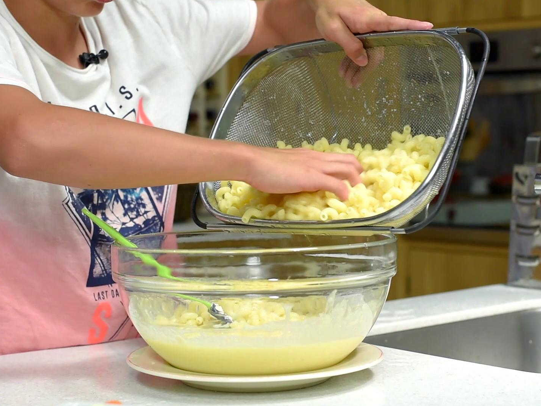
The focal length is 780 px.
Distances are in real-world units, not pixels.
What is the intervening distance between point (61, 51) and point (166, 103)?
0.19 meters

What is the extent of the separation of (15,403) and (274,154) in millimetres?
379

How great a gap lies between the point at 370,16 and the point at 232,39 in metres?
0.38

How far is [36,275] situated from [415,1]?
222 centimetres

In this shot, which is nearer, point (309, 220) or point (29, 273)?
point (309, 220)

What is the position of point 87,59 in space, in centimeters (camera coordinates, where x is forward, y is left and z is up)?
(116, 27, 21)

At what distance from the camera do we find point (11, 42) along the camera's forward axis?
1055 mm

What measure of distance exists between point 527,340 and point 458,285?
60.9 inches

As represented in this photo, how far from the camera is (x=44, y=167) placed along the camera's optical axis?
0.86 metres

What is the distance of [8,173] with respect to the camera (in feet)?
3.57

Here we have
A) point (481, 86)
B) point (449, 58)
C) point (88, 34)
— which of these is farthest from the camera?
point (481, 86)

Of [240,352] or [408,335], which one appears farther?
[408,335]

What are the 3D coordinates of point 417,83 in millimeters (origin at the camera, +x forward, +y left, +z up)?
(1042, -196, 159)

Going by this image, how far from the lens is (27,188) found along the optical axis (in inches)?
44.0

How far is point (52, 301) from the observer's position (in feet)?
3.77

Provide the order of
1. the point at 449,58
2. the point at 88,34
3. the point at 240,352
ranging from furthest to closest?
the point at 88,34, the point at 449,58, the point at 240,352

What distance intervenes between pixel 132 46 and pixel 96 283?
380 millimetres

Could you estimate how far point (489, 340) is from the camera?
126 cm

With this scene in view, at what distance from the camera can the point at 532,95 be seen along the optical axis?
2672 mm

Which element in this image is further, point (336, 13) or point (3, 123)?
point (336, 13)

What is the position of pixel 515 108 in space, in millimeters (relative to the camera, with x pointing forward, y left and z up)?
(2719, -853, 328)

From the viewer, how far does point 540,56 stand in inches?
103

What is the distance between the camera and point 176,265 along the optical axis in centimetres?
82
